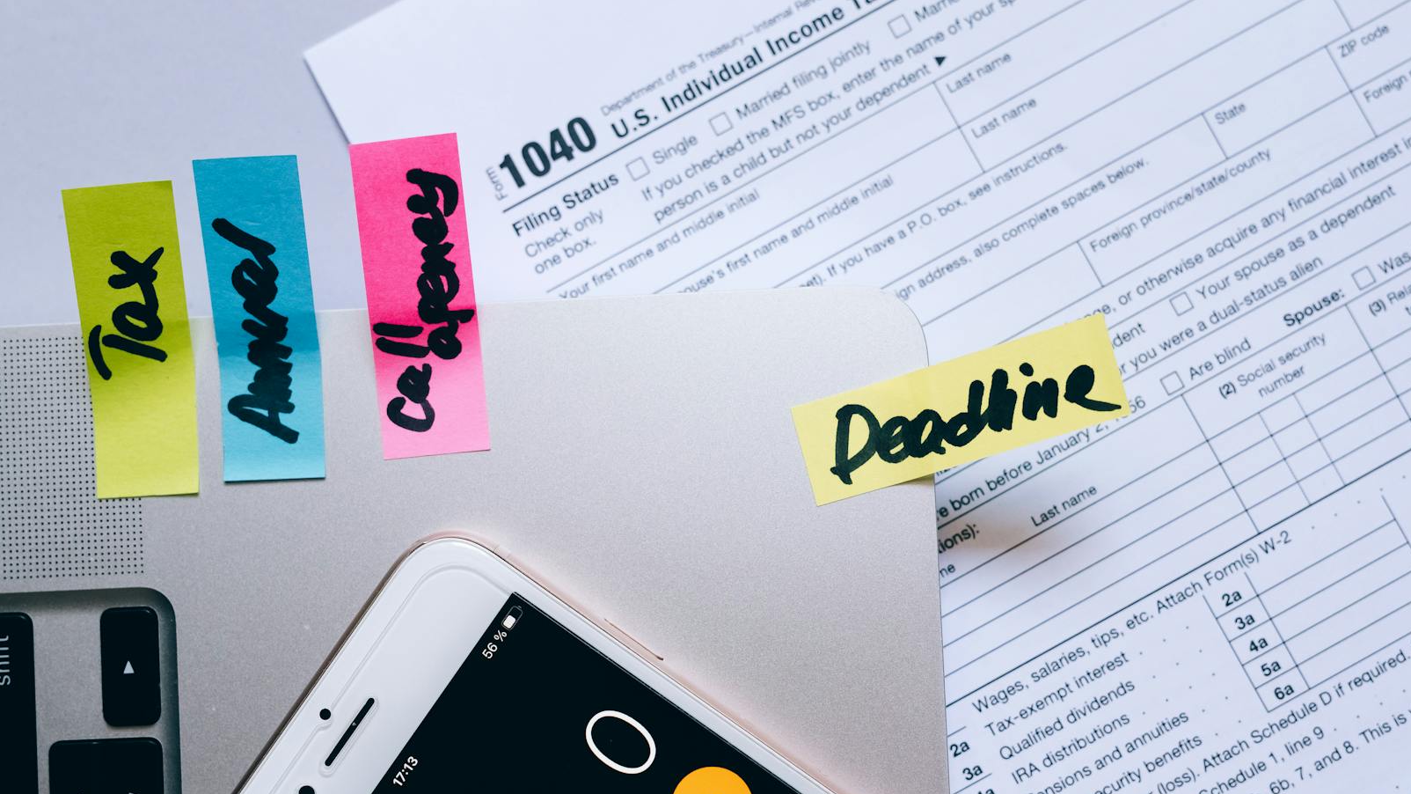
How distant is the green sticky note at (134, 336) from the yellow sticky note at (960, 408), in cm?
Just about 12.1cm.
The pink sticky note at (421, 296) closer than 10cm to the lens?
no
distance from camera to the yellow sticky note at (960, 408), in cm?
Roughly 21.2cm.
